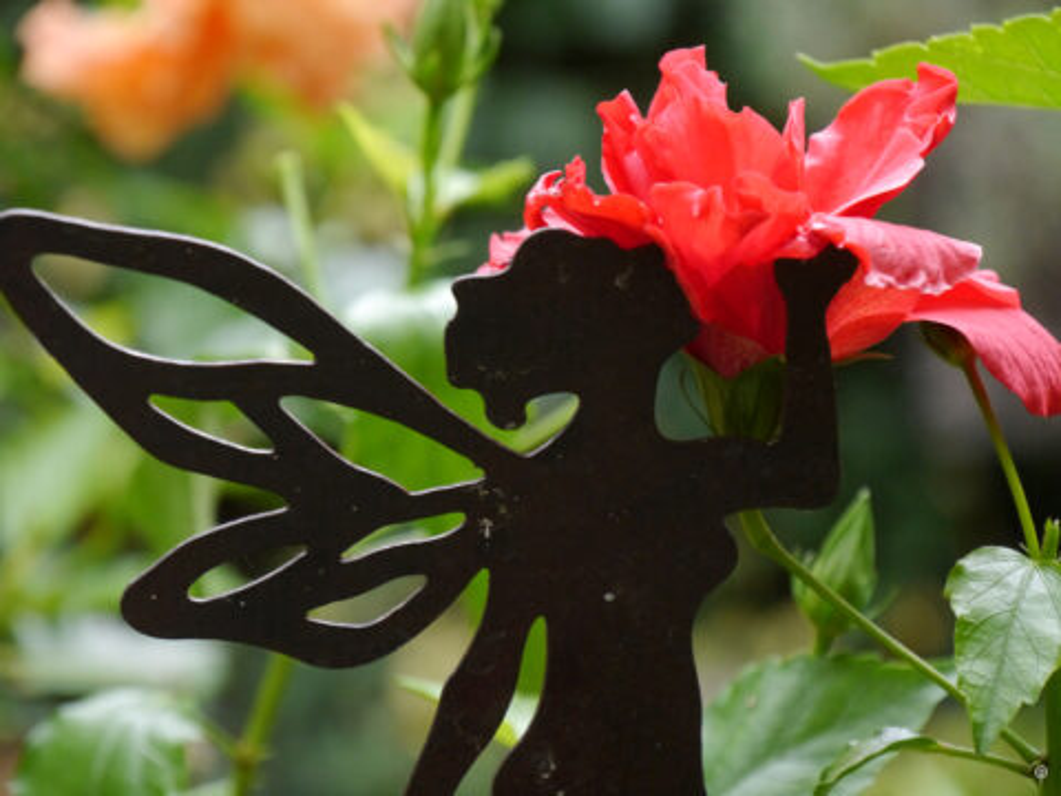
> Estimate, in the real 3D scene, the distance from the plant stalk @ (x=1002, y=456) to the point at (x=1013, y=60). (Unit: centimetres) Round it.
9
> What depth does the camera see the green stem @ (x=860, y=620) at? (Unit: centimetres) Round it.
45
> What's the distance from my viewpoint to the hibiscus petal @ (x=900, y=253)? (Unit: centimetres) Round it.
42
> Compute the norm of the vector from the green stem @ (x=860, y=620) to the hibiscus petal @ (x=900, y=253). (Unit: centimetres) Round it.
8
